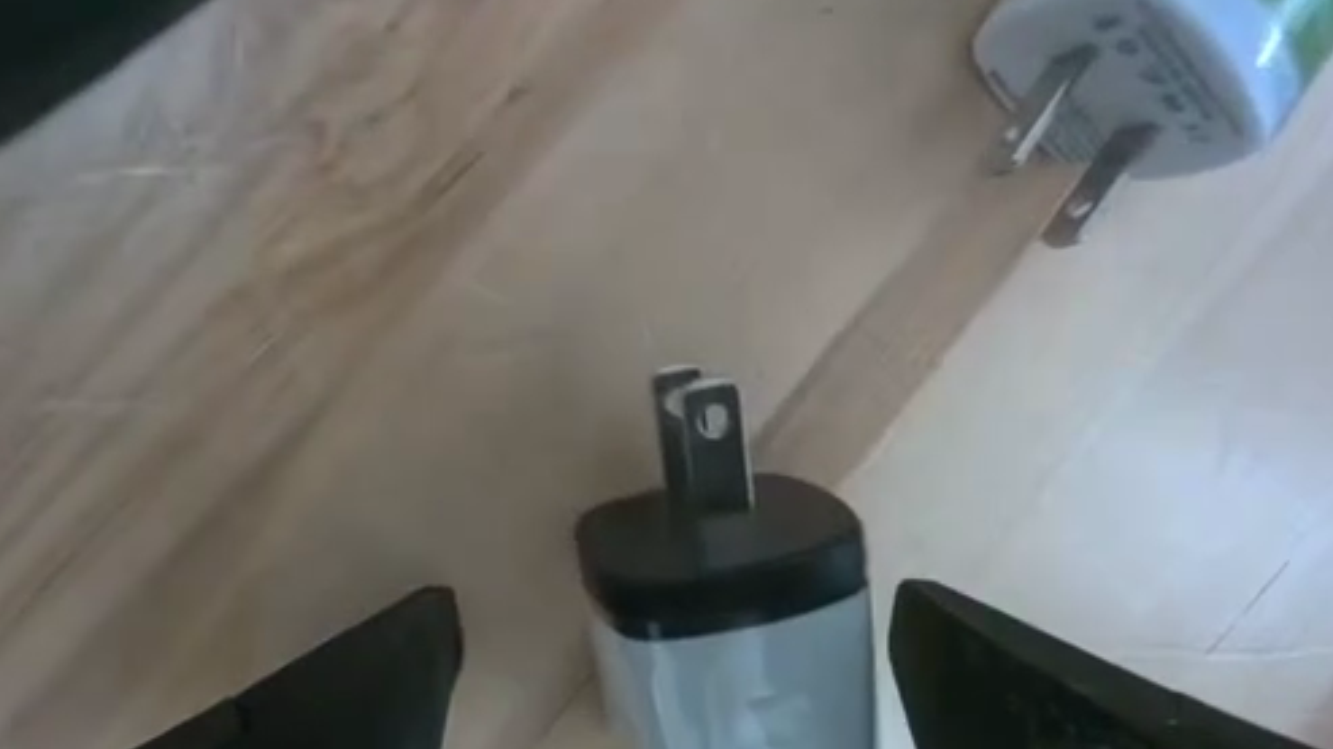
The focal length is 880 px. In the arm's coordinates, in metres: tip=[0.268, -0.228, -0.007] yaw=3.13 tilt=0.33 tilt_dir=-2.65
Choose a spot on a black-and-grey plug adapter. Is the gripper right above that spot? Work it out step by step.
Black-and-grey plug adapter: at (725, 642)
Spot straight below the gripper: (681, 627)
Error right in the picture ~ -0.004 m
Error up in the picture ~ 0.007 m
Picture right, in the arm's axes = (cos(yaw), sin(yaw)) = (cos(3.13), sin(3.13)) = (-1.000, 0.012)
Picture up, in the arm's axes = (-sin(yaw), cos(yaw)) = (-0.012, -1.000)
Move = error right * picture right + error up * picture up = -0.004 * (-1.000, 0.012) + 0.007 * (-0.012, -1.000) = (0.004, -0.007) m
New position = tip + move = (0.268, -0.228) + (0.004, -0.007) = (0.272, -0.235) m
Length of the move = sqrt(0.004**2 + (-0.007)**2) = 0.008 m
Lined up (within 0.02 m)? 0.008 < 0.02, so yes
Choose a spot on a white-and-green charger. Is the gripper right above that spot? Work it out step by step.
White-and-green charger: at (1166, 58)
Spot straight below the gripper: (681, 627)
Error right in the picture ~ 0.049 m
Error up in the picture ~ 0.066 m
Picture right, in the arm's axes = (cos(yaw), sin(yaw)) = (cos(3.13), sin(3.13)) = (-1.000, 0.012)
Picture up, in the arm's axes = (-sin(yaw), cos(yaw)) = (-0.012, -1.000)
Move = error right * picture right + error up * picture up = 0.049 * (-1.000, 0.012) + 0.066 * (-0.012, -1.000) = (-0.050, -0.065) m
New position = tip + move = (0.268, -0.228) + (-0.050, -0.065) = (0.218, -0.293) m
Length of the move = sqrt((-0.050)**2 + (-0.065)**2) = 0.082 m
Lined up (within 0.02 m)? 0.082 >= 0.02, so no
